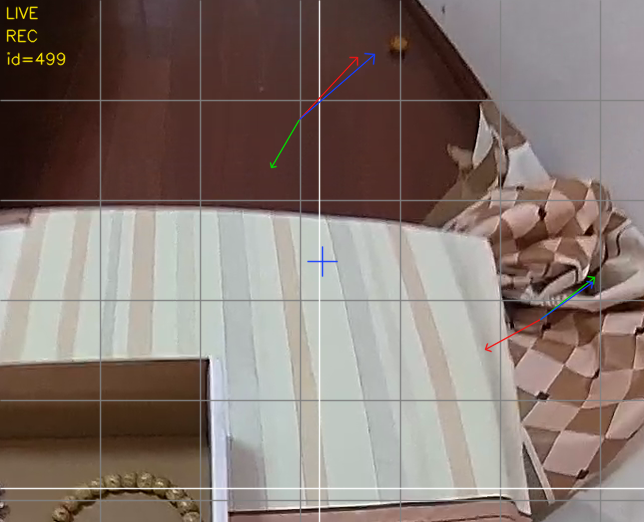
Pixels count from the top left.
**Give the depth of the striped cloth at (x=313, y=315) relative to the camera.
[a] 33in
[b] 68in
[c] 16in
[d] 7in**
c

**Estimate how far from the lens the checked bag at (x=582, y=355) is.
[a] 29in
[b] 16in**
a

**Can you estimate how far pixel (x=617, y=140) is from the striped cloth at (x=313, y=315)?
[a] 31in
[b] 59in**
a

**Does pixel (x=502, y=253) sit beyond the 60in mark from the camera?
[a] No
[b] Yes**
a

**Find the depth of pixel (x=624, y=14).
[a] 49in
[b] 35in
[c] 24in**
b

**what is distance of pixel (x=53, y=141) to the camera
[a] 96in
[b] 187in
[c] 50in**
c

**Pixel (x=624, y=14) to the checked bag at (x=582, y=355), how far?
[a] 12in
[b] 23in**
b

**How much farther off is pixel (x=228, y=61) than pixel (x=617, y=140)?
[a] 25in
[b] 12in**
a

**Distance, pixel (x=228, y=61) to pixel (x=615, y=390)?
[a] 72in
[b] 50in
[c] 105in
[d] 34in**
b

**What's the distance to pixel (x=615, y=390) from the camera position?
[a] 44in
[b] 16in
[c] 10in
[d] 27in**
d

